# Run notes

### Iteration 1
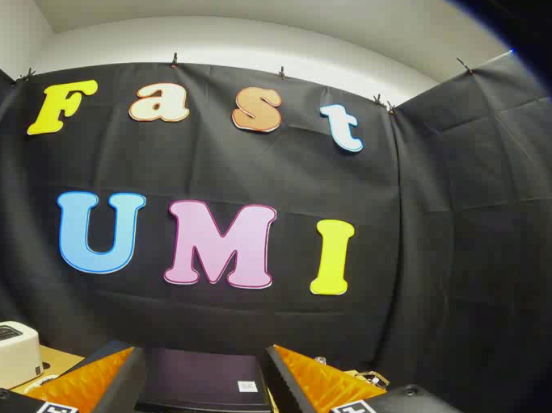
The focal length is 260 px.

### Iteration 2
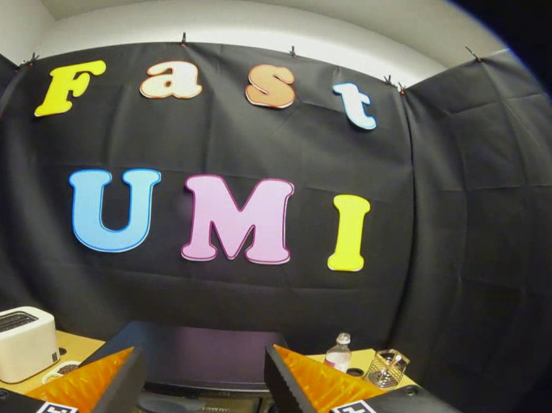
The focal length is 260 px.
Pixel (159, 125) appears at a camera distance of 0.806m.
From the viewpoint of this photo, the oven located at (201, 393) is 0.235m away.
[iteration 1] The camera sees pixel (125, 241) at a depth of 0.717m.
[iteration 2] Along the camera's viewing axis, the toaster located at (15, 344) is 0.250m out.
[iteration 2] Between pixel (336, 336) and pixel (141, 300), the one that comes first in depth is pixel (141, 300).
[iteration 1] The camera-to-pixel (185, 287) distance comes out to 0.744m.
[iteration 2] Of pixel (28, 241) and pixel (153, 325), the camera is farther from pixel (28, 241).
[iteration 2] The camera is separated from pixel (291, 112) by 0.968m.
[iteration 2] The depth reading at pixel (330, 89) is 1.059m.
